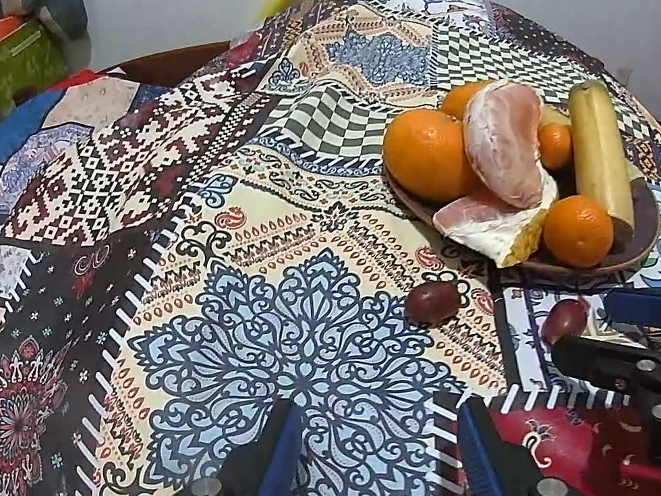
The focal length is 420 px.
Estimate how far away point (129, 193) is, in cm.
23.2
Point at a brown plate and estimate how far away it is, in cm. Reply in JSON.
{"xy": [629, 254], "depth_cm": 21.3}
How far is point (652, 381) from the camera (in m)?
0.118
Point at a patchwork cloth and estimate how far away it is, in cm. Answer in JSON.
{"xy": [220, 254], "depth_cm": 19.2}
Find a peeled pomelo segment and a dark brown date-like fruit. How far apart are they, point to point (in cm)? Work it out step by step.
Peeled pomelo segment: at (502, 117), depth ≈ 19.9 cm
Dark brown date-like fruit: at (431, 303), depth ≈ 18.7 cm
Offset across the image ≈ 10.8 cm
Depth offset = 19.9 − 18.7 = 1.2 cm
Distance = √(offset across the image² + depth offset²) = √(10.8² + 1.2²) = 10.9 cm
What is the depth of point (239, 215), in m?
0.207
